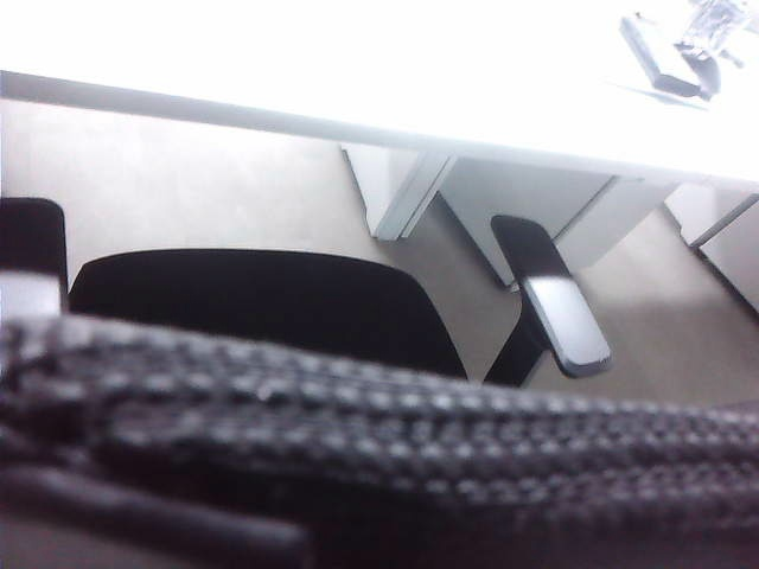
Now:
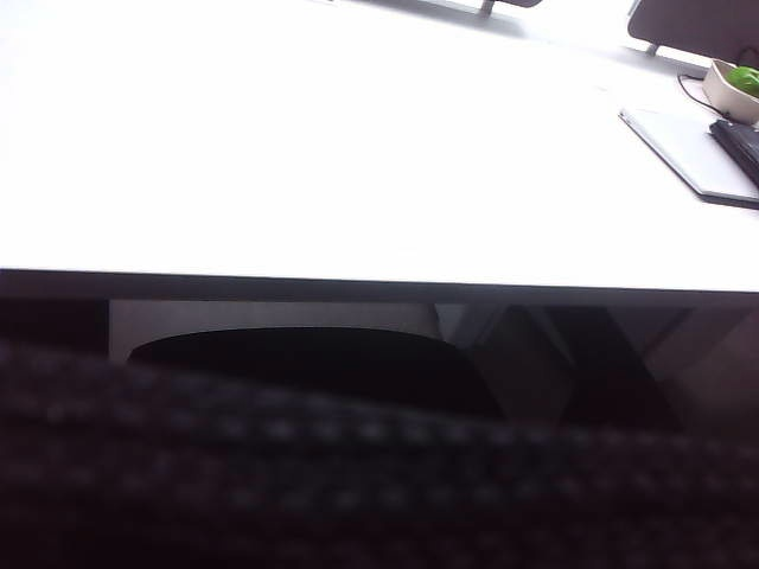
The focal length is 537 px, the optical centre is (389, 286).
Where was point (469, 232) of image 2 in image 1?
[386, 90]
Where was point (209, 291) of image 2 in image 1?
[143, 110]
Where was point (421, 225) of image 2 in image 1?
[343, 78]
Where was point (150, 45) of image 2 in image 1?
out of view
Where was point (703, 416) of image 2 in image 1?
[603, 312]
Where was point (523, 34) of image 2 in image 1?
out of view
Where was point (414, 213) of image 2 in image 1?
[337, 67]
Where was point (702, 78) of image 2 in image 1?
out of view
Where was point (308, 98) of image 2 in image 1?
out of view
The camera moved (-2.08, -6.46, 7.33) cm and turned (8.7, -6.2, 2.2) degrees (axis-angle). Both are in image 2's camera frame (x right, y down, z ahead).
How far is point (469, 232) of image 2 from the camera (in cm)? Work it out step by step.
In image 1: (386, 90)
Lens distortion: small
Corrected for the turn = (386, 90) rotated by (-8.7, 6.2, -2.2) degrees = (438, 177)
Shift in y = 177 - 232 = -55 px
Pixels from centre = 177 - 286 = -109 px
Depth = (focal length · move down - pixels from centre · move ahead) / shift = (537 · (-6.46) - (-109) · 7.33) / (-55) = (-3469.02 - (-798.97)) / (-55) = -2670.05 / (-55) = 48.5 cm
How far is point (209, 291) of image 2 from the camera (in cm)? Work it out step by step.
In image 1: (143, 110)
Lens distortion: small
Corrected for the turn = (143, 110) rotated by (-8.7, 6.2, -2.2) degrees = (213, 210)
Shift in y = 210 - 291 = -81 px
Pixels from centre = 210 - 286 = -76 px
Depth = (focal length · move down - pixels from centre · move ahead) / shift = (537 · (-6.46) - (-76) · 7.33) / (-81) = (-3469.02 - (-557.08)) / (-81) = -2911.94 / (-81) = 35.9 cm
